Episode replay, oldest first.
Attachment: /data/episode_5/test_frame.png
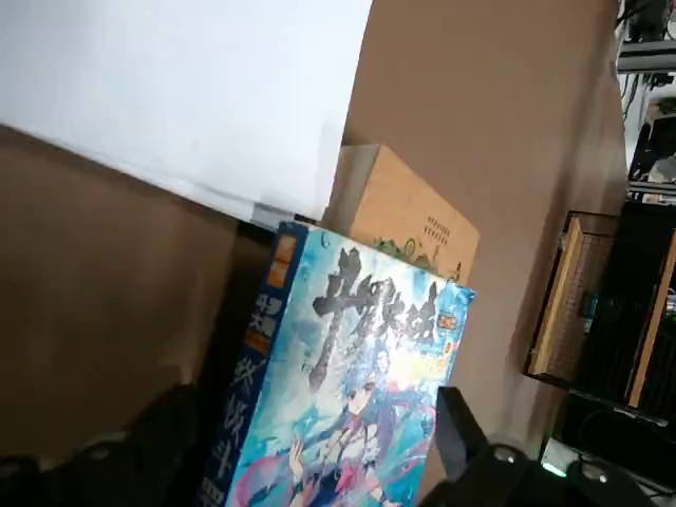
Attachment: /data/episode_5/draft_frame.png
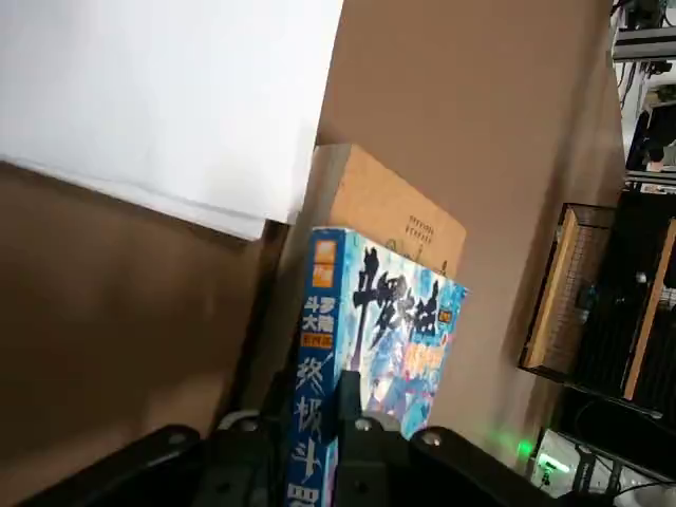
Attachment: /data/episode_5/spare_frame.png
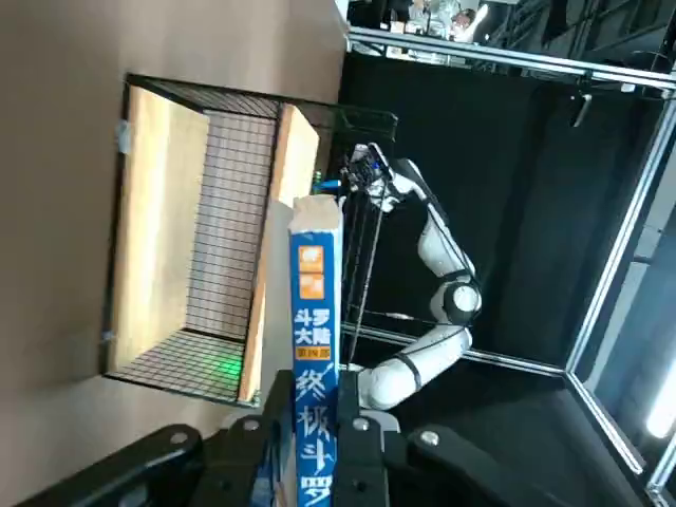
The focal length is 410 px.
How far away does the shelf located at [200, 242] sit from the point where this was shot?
roughly 561 millimeters
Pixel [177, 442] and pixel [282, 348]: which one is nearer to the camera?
pixel [177, 442]
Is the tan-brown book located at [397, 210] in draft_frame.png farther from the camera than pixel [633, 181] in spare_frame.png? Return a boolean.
false
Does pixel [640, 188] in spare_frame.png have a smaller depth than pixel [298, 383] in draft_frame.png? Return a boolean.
false
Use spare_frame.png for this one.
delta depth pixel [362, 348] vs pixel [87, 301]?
roughly 1399 millimeters
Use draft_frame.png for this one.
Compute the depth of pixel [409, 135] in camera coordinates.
roughly 244 millimeters
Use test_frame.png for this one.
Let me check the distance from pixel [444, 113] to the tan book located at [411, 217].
roughly 90 millimeters
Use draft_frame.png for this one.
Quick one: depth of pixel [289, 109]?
roughly 161 millimeters
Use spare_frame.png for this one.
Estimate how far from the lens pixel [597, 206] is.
roughly 1538 millimeters
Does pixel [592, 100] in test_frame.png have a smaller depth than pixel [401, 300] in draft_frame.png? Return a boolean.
false
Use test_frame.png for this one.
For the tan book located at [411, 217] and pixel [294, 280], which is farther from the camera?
the tan book located at [411, 217]
